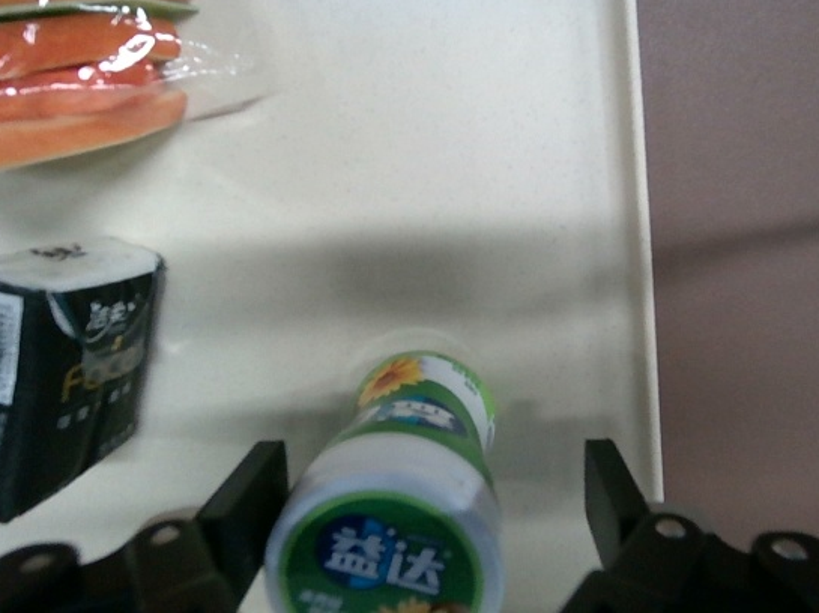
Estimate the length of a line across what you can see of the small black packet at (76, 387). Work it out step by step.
Physical span ≈ 7.5 cm
Edges: (76, 244), (76, 478)
Apparent span = 478 − 244 = 234 px
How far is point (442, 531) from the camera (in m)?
0.122
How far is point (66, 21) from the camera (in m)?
0.148
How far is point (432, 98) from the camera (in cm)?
19.0
